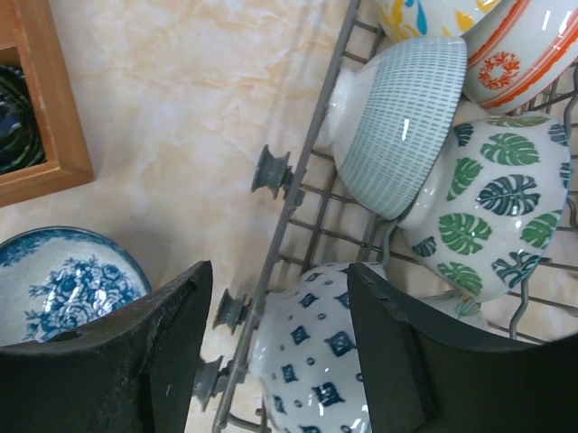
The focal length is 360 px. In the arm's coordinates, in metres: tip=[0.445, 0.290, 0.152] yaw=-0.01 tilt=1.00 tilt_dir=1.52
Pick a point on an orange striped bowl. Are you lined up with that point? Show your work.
Orange striped bowl: at (523, 54)
Spot straight below the gripper: (276, 266)
Gap right in the picture ~ 0.142 m
Gap up in the picture ~ 0.122 m
Picture right, in the arm's axes = (cos(yaw), sin(yaw)) = (cos(-0.01), sin(-0.01)) = (1.000, -0.010)
Picture up, in the arm's axes = (-sin(yaw), cos(yaw)) = (0.010, 1.000)
Move = gap right * picture right + gap up * picture up = 0.142 * (1.000, -0.010) + 0.122 * (0.010, 1.000) = (0.143, 0.121) m
New position = tip + move = (0.445, 0.290) + (0.143, 0.121) = (0.588, 0.411) m
Length of the move = sqrt(0.143**2 + 0.121**2) = 0.187 m
Lined up (within 0.02 m)? 0.187 >= 0.02, so no
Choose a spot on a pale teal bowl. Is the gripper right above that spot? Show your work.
Pale teal bowl: at (397, 117)
Spot straight below the gripper: (276, 266)
Gap right in the picture ~ 0.058 m
Gap up in the picture ~ 0.074 m
Picture right, in the arm's axes = (cos(yaw), sin(yaw)) = (cos(-0.01), sin(-0.01)) = (1.000, -0.010)
Picture up, in the arm's axes = (-sin(yaw), cos(yaw)) = (0.010, 1.000)
Move = gap right * picture right + gap up * picture up = 0.058 * (1.000, -0.010) + 0.074 * (0.010, 1.000) = (0.059, 0.073) m
New position = tip + move = (0.445, 0.290) + (0.059, 0.073) = (0.504, 0.363) m
Length of the move = sqrt(0.059**2 + 0.073**2) = 0.094 m
Lined up (within 0.02 m)? 0.094 >= 0.02, so no
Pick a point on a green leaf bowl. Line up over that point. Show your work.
Green leaf bowl: at (493, 207)
Spot straight below the gripper: (276, 266)
Gap right in the picture ~ 0.106 m
Gap up in the picture ~ 0.029 m
Picture right, in the arm's axes = (cos(yaw), sin(yaw)) = (cos(-0.01), sin(-0.01)) = (1.000, -0.010)
Picture up, in the arm's axes = (-sin(yaw), cos(yaw)) = (0.010, 1.000)
Move = gap right * picture right + gap up * picture up = 0.106 * (1.000, -0.010) + 0.029 * (0.010, 1.000) = (0.106, 0.028) m
New position = tip + move = (0.445, 0.290) + (0.106, 0.028) = (0.551, 0.318) m
Length of the move = sqrt(0.106**2 + 0.028**2) = 0.110 m
Lined up before the move (within 0.02 m)? 0.110 >= 0.02, so no
